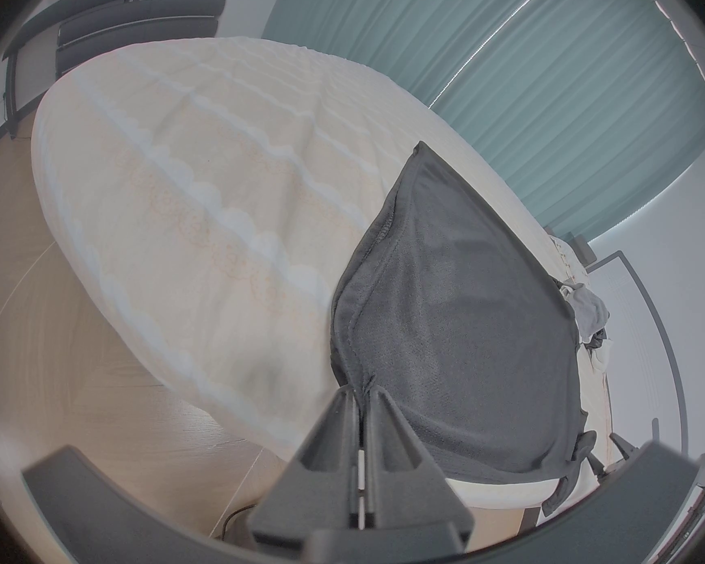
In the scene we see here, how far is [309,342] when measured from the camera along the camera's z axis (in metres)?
0.10

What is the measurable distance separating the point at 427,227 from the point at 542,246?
86.5 centimetres

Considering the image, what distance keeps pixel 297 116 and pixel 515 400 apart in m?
0.37

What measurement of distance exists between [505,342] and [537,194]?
1818 millimetres

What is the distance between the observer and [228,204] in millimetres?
110

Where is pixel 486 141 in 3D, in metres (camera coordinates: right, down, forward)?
(0.950, -1.004, 1.173)

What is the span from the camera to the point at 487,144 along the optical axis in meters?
1.18

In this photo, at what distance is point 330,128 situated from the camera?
21.1 cm

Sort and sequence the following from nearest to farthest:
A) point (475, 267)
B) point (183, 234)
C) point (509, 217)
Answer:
point (183, 234), point (475, 267), point (509, 217)

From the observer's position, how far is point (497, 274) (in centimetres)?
23.5

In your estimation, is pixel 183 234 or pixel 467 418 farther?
pixel 467 418

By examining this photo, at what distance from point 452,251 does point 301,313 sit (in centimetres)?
17.1

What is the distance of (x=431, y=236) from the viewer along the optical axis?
201 mm

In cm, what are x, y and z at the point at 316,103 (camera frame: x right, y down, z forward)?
(-4.9, -23.3, 22.4)

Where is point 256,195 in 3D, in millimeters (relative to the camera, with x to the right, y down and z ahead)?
(-61, -54, 122)

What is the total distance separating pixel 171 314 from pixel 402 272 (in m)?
0.14

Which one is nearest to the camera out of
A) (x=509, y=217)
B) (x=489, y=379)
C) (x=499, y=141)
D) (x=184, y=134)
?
(x=184, y=134)

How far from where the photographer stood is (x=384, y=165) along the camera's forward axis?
0.753 ft

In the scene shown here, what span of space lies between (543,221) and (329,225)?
2.08 m

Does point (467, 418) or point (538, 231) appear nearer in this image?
point (467, 418)

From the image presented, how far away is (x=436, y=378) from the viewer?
13.0 cm

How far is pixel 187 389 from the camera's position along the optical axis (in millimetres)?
79

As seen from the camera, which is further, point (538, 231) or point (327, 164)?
point (538, 231)
